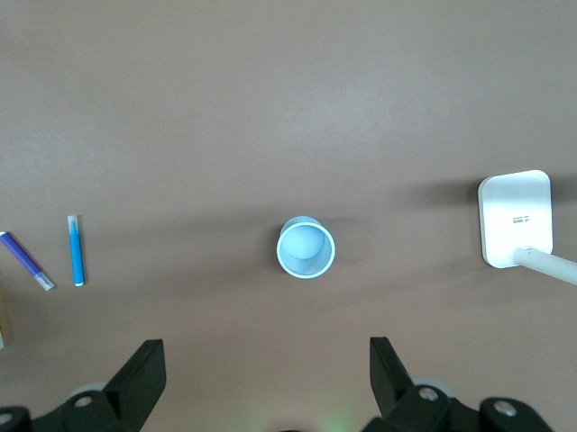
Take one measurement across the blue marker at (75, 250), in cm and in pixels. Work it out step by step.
True size: about 13.0 cm
Opposite edges: (72, 215), (79, 285)
Size in pixels = sqrt((79 - 72)^2 + (285 - 215)^2) = 70 px
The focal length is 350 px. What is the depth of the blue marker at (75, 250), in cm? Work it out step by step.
Depth = focal length * true size / size in pixels = 350 * 13.0 / 70 = 65.0 cm
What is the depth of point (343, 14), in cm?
56.7
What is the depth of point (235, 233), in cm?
63.0
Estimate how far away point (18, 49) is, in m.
0.579
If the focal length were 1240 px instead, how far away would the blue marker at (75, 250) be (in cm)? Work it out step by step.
Depth = focal length * true size / size in pixels = 1240 * 13.0 / 70 = 230.3 cm
